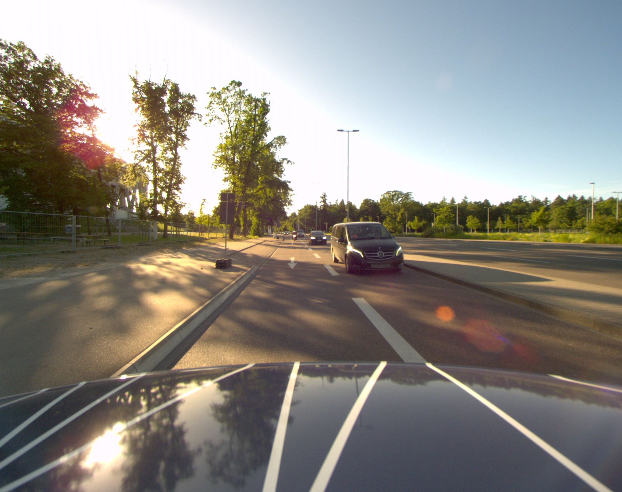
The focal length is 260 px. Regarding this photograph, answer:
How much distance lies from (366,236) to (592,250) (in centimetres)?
1715

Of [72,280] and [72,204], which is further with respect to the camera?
[72,204]

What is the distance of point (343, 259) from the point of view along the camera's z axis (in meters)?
9.82

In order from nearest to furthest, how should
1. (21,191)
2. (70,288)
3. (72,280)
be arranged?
(70,288) < (72,280) < (21,191)

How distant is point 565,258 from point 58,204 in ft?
135

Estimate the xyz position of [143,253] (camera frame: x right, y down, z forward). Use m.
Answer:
(-9.90, 0.45, 14.57)

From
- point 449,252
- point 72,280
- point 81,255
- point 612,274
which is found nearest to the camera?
point 72,280

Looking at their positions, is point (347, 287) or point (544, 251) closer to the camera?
point (347, 287)

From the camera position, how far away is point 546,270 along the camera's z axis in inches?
390

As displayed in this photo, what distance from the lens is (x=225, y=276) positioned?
875cm

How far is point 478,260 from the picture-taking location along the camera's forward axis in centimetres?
1306

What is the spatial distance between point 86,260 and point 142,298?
839 centimetres

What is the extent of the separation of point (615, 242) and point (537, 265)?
18.3 meters

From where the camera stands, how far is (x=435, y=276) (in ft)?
27.2

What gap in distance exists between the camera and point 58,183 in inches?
879

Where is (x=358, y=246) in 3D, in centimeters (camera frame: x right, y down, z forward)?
(168, 1, 939)

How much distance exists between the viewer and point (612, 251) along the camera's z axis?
1706 cm

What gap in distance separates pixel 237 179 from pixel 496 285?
31.9m

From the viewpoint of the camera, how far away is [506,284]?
272 inches

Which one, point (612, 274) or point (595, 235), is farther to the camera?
point (595, 235)

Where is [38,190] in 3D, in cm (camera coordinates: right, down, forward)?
(-2615, -529, 2287)

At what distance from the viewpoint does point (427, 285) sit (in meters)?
7.78

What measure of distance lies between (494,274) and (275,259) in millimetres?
10957
